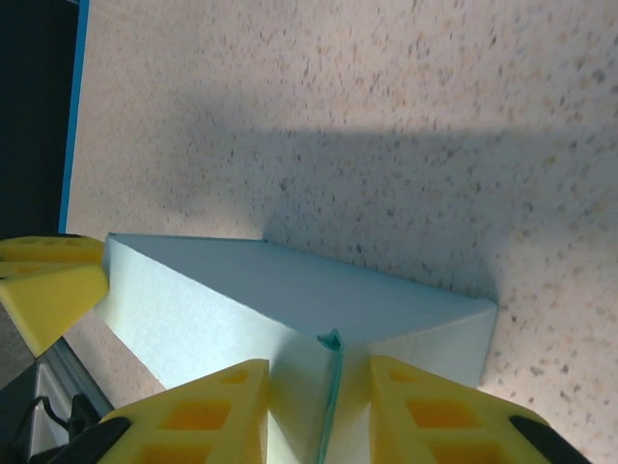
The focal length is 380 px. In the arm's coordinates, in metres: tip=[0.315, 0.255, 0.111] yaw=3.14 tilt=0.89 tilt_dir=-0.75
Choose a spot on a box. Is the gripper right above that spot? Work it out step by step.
Box: pixel (290, 300)
Where the gripper would land: (316, 376)
Gap right in the image ≈ -0.021 m
Gap up in the image ≈ 0.018 m
Image right, in the arm's axes = (cos(yaw), sin(yaw)) = (cos(3.14), sin(3.14)) = (-1.000, 0.002)
Image up, in the arm's axes = (-sin(yaw), cos(yaw)) = (-0.002, -1.000)
Move = gap right × image right + gap up × image up = -0.021 × (-1.000, 0.002) + 0.018 × (-0.002, -1.000) = (0.021, -0.018) m
Target = tip + move = (0.315, 0.255) + (0.021, -0.018) = (0.336, 0.237) m
Distance to move = √(0.021² + (-0.018)²) = 0.028 m
Lined up (within 0.02 m)? 0.028 ≥ 0.02, so no
